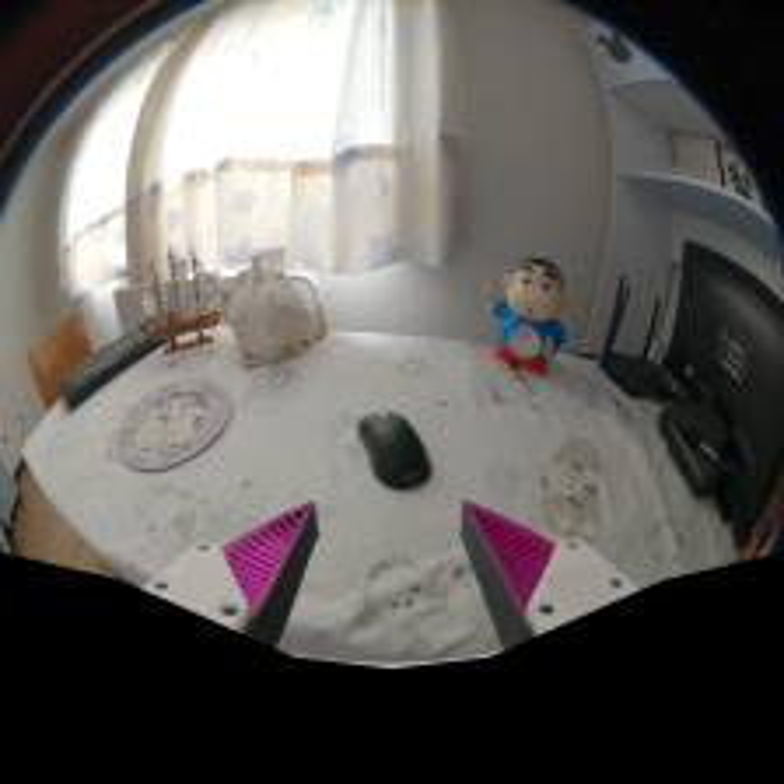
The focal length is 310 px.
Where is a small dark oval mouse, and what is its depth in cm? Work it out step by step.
Pixel: (397, 460)
Edge pixels: (373, 459), (418, 441)
Size in the image = √((418 - 373)² + (459 - 441)²) = 48 px
True size ≈ 5.9 cm
Depth = focal length × true size / size in the image = 310 × 5.9 / 48 = 38.1 cm
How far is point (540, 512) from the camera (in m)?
0.307
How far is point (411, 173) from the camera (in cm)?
65.4
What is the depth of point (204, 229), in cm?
71.6
